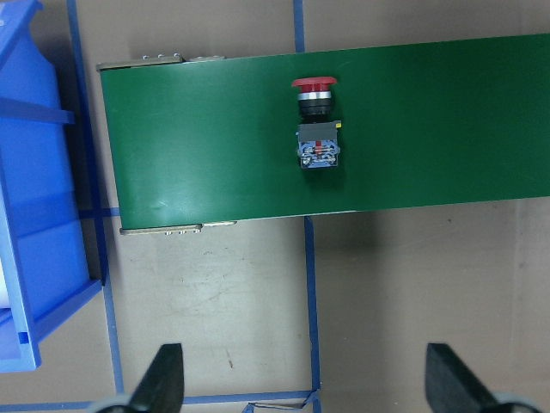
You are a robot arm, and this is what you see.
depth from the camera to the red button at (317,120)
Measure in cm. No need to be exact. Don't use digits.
thirty-seven centimetres
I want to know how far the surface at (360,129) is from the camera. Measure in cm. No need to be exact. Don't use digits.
thirty-seven centimetres
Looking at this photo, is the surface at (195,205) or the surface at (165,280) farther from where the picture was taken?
the surface at (165,280)
